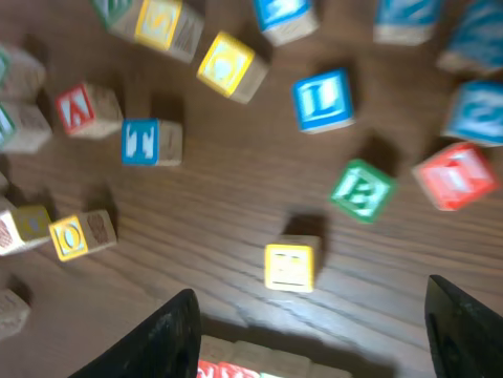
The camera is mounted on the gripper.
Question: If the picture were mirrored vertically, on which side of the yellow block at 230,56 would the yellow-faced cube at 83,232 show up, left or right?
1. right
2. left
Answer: 2. left

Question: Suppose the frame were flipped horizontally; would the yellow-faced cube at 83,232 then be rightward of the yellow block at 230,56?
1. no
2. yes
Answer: 2. yes

